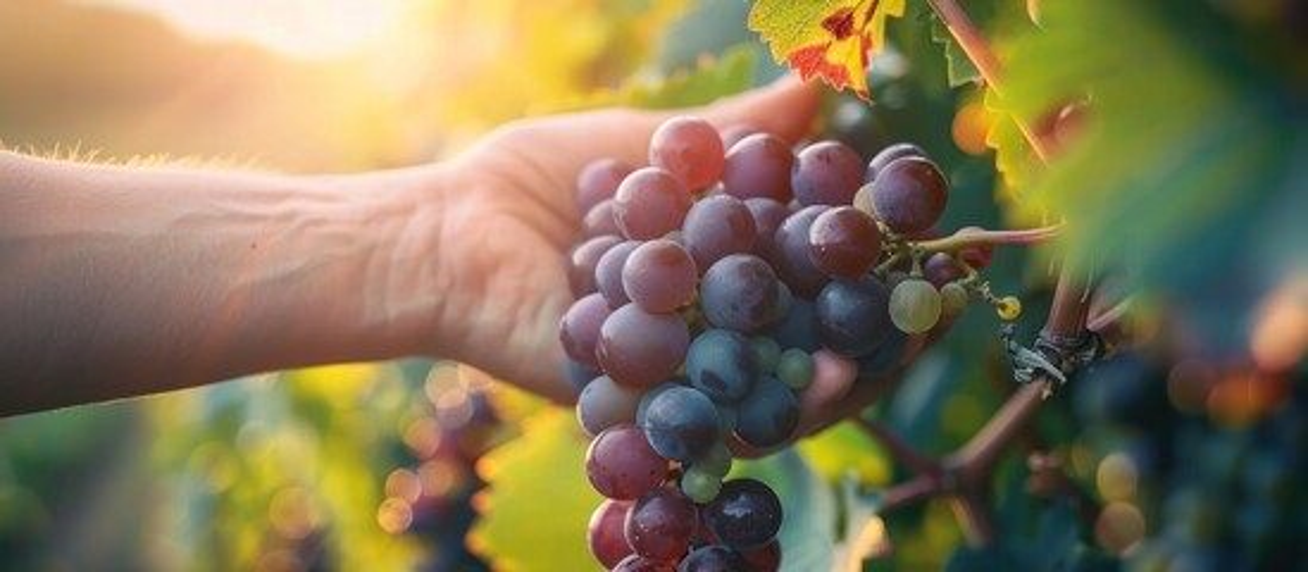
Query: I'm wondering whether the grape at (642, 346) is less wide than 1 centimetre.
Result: No
